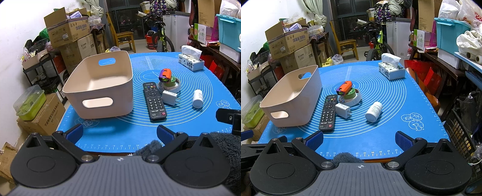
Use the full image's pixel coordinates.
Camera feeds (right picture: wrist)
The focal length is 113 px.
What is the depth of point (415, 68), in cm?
108.5
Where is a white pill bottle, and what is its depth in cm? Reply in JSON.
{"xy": [374, 111], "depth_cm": 32.4}
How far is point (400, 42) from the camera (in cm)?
140.0
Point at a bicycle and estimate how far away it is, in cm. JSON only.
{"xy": [376, 45], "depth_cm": 113.2}
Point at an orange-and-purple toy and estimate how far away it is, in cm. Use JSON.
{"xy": [344, 87], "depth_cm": 38.7}
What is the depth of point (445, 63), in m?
0.653
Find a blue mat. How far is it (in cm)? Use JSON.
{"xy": [384, 93], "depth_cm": 44.8}
